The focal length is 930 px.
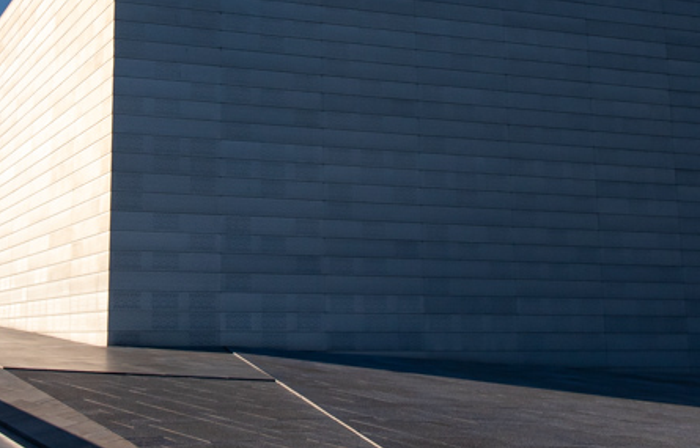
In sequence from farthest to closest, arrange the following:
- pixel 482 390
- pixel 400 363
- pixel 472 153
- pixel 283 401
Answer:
pixel 472 153
pixel 400 363
pixel 482 390
pixel 283 401

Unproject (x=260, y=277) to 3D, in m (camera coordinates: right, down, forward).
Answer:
(-2.02, 1.18, 20.72)

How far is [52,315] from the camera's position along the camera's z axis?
23.0 meters

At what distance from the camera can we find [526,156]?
23.7 m

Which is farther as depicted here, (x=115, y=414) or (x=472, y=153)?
(x=472, y=153)

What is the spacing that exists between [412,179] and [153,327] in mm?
7081

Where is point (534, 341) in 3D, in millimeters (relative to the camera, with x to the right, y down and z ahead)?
(4301, 2763, 23403)

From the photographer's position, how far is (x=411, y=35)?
894 inches

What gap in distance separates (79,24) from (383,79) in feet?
25.2

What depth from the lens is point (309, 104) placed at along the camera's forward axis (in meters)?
21.5

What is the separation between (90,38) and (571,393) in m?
13.2

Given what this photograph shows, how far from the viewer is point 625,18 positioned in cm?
2518

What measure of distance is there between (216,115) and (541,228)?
859 cm

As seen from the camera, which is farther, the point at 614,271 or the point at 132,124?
the point at 614,271

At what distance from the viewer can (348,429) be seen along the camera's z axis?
9.71 meters

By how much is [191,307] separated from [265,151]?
389cm

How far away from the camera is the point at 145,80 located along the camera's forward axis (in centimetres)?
2008

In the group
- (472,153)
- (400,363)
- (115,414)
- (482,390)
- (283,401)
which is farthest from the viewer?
(472,153)

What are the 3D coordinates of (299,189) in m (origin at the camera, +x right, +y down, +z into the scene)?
(-1.17, -0.80, 21.27)

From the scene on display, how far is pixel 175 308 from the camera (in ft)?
65.6

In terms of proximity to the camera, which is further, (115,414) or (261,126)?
(261,126)

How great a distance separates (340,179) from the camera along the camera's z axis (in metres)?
21.7

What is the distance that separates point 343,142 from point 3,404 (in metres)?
12.4
